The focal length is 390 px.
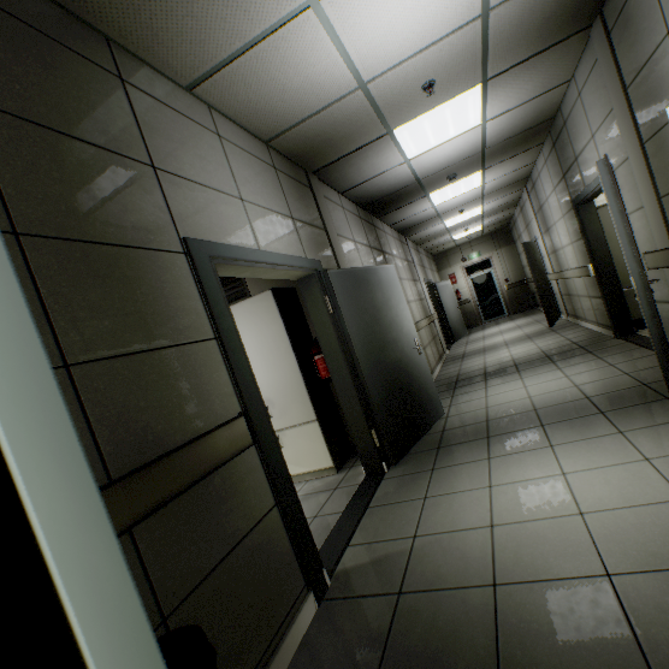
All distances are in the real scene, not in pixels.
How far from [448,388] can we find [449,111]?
13.2ft

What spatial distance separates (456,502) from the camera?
2.69 meters

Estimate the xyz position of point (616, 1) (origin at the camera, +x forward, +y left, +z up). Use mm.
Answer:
(3031, -2236, 2619)

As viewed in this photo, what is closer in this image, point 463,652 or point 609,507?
point 463,652

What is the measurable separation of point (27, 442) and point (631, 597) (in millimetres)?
2099

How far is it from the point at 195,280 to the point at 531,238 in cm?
1060

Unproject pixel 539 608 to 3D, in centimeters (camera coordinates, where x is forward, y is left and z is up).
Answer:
(158, -90, -119)

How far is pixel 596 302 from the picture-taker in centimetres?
618

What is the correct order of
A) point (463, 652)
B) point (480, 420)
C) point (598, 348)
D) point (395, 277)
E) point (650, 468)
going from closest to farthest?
1. point (463, 652)
2. point (650, 468)
3. point (480, 420)
4. point (395, 277)
5. point (598, 348)

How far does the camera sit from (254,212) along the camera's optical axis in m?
3.03

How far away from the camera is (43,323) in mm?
1386

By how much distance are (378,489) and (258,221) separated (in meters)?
2.48

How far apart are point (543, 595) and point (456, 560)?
516mm

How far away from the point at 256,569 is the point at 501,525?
56.8 inches

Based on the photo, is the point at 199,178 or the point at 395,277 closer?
the point at 199,178

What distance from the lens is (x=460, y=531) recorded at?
234 centimetres

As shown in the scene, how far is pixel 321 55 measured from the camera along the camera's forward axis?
2.77m

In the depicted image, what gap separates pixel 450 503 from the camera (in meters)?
2.70

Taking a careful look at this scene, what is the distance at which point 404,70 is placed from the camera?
322 centimetres

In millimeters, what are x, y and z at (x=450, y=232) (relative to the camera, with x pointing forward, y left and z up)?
(11638, -3555, 3059)

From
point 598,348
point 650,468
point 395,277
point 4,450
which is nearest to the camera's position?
point 4,450

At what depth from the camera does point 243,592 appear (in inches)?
68.4

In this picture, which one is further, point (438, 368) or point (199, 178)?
point (438, 368)
